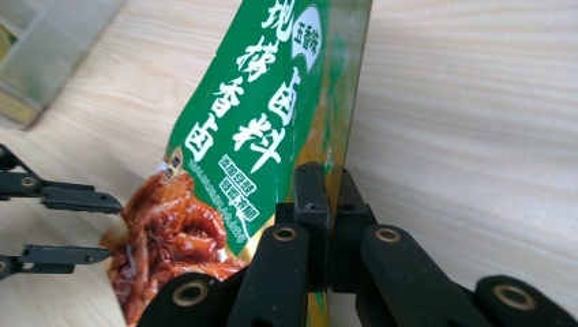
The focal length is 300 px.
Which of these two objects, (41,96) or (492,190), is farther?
(41,96)

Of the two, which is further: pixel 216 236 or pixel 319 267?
pixel 216 236

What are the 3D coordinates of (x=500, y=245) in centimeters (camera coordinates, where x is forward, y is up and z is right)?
(13.2, -3.7, 9.6)

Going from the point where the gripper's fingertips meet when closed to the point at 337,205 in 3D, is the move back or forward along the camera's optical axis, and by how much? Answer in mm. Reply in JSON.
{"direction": "back", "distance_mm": 31}

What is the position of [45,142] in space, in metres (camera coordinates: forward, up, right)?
(0.285, 0.022, -0.235)

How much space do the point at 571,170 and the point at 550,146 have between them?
0.014 meters

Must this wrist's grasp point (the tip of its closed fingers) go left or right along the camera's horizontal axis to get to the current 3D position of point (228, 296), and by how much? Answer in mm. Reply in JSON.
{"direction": "left", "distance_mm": 21}

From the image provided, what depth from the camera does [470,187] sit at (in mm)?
144

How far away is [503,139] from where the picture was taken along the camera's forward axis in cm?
14.8

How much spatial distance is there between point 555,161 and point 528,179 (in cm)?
1.5

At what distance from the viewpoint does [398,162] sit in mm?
161

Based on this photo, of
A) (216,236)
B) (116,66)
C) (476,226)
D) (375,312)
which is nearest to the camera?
(375,312)

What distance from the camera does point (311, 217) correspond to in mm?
77

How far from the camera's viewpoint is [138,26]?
0.308 metres

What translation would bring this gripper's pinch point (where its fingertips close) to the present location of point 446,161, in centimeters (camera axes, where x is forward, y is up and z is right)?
(4.1, 1.0, 7.3)

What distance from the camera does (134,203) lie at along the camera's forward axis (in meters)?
0.199

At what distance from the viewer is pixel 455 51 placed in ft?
0.576

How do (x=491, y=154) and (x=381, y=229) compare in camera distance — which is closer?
(x=381, y=229)

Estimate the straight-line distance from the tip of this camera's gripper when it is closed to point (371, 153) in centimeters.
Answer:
7.0

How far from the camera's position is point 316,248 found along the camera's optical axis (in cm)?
7.9

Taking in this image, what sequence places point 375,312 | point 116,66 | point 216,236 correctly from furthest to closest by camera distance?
point 116,66, point 216,236, point 375,312

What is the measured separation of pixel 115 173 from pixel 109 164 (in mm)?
13

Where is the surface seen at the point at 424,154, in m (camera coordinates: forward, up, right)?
(0.158, 0.005, 0.073)

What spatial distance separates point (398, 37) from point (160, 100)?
19.2 cm

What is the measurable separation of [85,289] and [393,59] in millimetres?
258

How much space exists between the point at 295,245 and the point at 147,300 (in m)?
0.143

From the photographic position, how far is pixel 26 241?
9.50 inches
